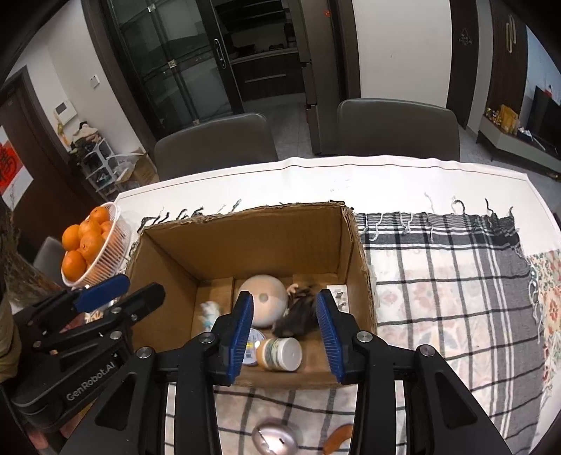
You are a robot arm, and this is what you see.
So how far away from us is pixel (437, 165) in this picture?
[1] 58.0 centimeters
[2] 40.4 centimeters
[2]
So how far away from us is pixel (389, 160) in this picture?
[1] 29.0 centimeters
[2] 19.3 centimeters
[3] 43.4 centimeters
[3]
So how far away from us is pixel (307, 83) in this picture?
[1] 41.7 centimeters
[2] 58.5 centimeters
[3] 115.3 centimeters
[4] 82.2 centimeters
[3]
So how far away from us is pixel (203, 81) in this picture?
[1] 57.3 centimeters
[2] 17.1 centimeters
[3] 104.8 centimeters
[4] 31.3 centimeters
[3]
So how far away from us is pixel (138, 257) in this picture?
[1] 10.2 centimeters
[2] 20.6 centimeters
[3] 41.8 centimeters
[4] 5.0 centimeters
[2]
So how far away from us is pixel (304, 320) in this picture?
[1] 154.1 centimeters
[2] 83.6 centimeters
[3] 45.3 centimeters
[4] 24.6 centimeters
[4]
